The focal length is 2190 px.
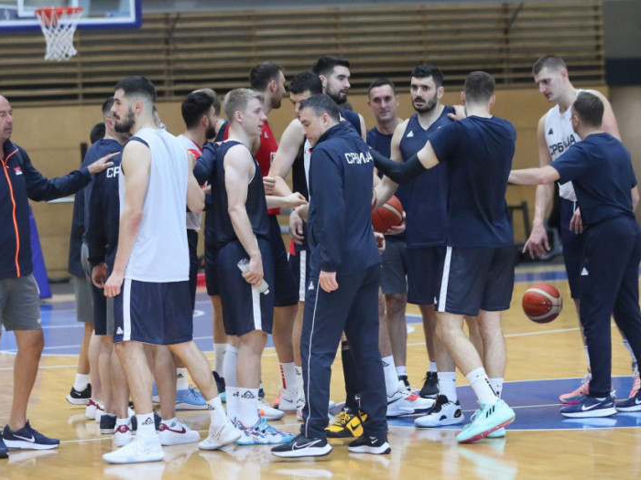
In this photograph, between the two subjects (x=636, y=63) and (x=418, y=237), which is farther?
(x=636, y=63)

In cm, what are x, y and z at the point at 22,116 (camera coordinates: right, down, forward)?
(-468, -194, 3435)

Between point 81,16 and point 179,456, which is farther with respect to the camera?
point 81,16

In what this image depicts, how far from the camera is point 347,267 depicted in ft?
38.7

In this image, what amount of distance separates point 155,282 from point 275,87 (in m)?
2.86

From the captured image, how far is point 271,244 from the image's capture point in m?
13.3

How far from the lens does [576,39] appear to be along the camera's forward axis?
3872 cm

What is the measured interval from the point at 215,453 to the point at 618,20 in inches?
1196

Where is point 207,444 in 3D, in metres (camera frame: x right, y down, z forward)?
(-0.65, 1.17, 12.52)

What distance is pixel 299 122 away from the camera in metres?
12.9

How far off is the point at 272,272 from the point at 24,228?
1502 millimetres

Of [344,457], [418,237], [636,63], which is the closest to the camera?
[344,457]

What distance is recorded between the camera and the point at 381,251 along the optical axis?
14718 millimetres

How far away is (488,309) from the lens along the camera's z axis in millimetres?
13241

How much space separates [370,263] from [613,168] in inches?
89.9

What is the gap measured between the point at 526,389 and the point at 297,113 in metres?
3.82

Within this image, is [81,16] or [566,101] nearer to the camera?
[566,101]

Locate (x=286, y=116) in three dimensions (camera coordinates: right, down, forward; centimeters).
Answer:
(-56, -202, 3575)

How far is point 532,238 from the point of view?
1482cm

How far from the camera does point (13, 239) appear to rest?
41.6 ft

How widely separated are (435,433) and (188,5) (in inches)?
854

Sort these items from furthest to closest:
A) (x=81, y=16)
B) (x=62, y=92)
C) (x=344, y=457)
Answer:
(x=62, y=92), (x=81, y=16), (x=344, y=457)

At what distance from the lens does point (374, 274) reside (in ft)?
39.8
